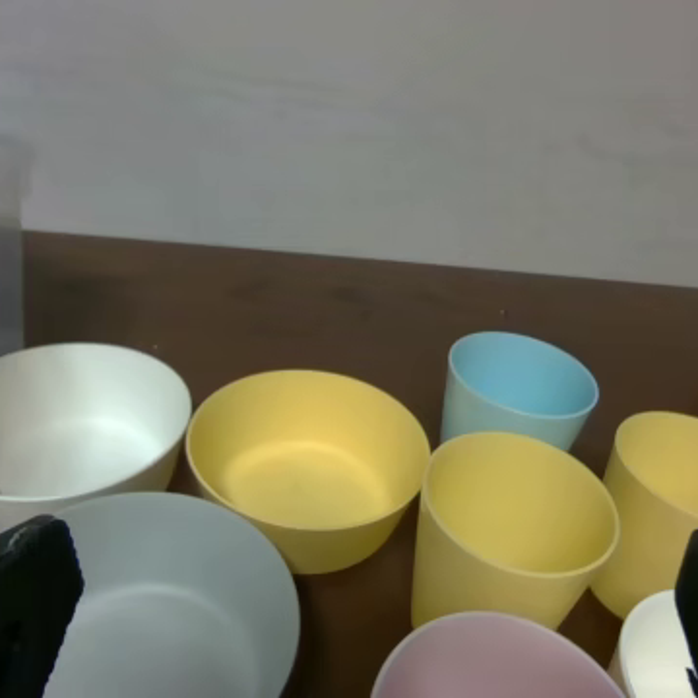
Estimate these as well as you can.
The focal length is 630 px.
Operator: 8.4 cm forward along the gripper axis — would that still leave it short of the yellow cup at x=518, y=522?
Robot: Yes
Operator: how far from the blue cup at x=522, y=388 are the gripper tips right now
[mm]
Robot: 273 mm
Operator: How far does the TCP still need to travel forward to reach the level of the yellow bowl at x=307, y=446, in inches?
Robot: 9.3 in
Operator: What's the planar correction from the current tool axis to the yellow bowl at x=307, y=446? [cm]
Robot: 3.7 cm left, then 13.4 cm down
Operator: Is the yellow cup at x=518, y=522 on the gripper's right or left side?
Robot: Right
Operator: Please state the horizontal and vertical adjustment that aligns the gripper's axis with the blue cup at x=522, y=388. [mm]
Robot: 85 mm right, then 97 mm down
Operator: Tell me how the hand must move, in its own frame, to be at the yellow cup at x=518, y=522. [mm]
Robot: 66 mm right, then 118 mm down, then 153 mm forward
